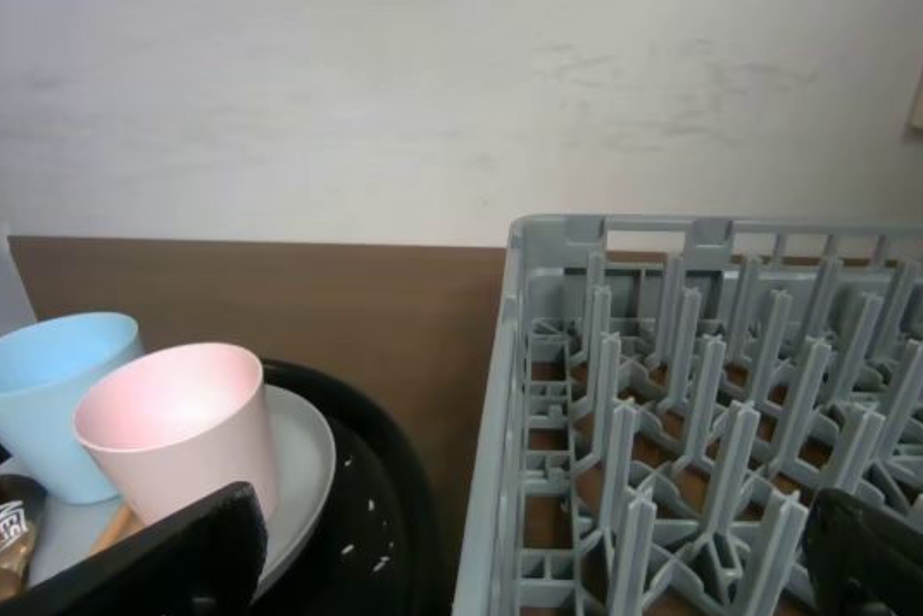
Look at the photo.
fingertips to the pale round plate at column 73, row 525, forward component along the tool axis only?
14.0 centimeters.

How far do I shift left or right to line up with the pale round plate?
Left 23.5 centimeters.

